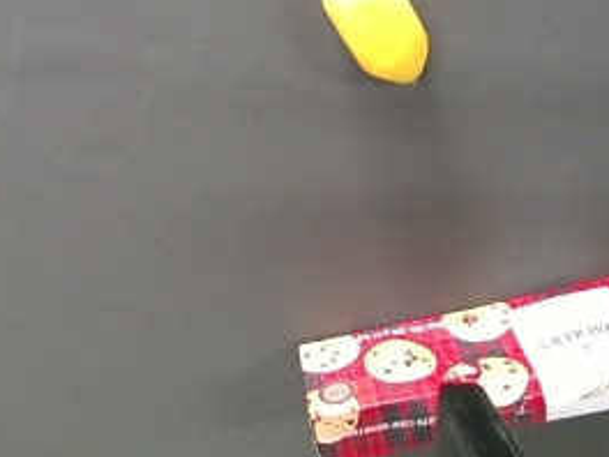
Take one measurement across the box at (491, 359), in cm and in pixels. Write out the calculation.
Actual size ≈ 7.0 cm
Edges: (481, 307), (503, 416)
Size in pixels = √((503 − 481)² + (416 − 307)²) = 111 px
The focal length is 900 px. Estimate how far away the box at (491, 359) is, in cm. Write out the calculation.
Distance from the camera = focal length × actual size ÷ size in pixels = 900 × 7.0 ÷ 111 = 56.8 cm
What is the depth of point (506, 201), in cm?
60.8
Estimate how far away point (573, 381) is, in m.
0.545
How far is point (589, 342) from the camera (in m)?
0.572
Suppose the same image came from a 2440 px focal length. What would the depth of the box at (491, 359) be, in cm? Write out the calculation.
Distance from the camera = focal length × actual size ÷ size in pixels = 2440 × 7.0 ÷ 111 = 153.9 cm
